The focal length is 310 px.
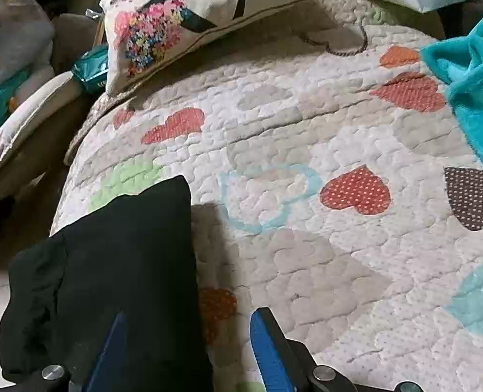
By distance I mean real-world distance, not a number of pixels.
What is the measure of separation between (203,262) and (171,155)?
6.51 inches

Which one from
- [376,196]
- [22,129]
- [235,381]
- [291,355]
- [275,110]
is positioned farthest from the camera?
[22,129]

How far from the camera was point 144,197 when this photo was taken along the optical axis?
0.24 m

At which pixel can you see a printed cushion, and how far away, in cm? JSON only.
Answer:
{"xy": [191, 6], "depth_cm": 39.8}

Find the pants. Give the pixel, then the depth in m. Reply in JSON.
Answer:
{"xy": [116, 269], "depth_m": 0.184}

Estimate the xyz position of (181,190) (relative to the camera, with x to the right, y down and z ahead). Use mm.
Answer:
(-50, -5, 255)

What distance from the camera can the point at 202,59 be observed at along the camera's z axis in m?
0.48

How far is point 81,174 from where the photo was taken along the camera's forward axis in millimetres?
408

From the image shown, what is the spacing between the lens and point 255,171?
313mm

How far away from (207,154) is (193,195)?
0.205ft

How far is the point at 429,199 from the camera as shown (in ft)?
0.77

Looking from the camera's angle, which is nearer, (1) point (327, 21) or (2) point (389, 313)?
(2) point (389, 313)

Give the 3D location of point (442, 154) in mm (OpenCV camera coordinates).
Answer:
(204, -47, 257)

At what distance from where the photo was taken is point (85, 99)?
54.4 cm

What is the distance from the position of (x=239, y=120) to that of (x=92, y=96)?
0.36 meters

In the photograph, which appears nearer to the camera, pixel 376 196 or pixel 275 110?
pixel 376 196

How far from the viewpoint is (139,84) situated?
0.47 metres

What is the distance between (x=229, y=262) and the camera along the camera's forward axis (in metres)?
0.24

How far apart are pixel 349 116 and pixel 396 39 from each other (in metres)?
0.24
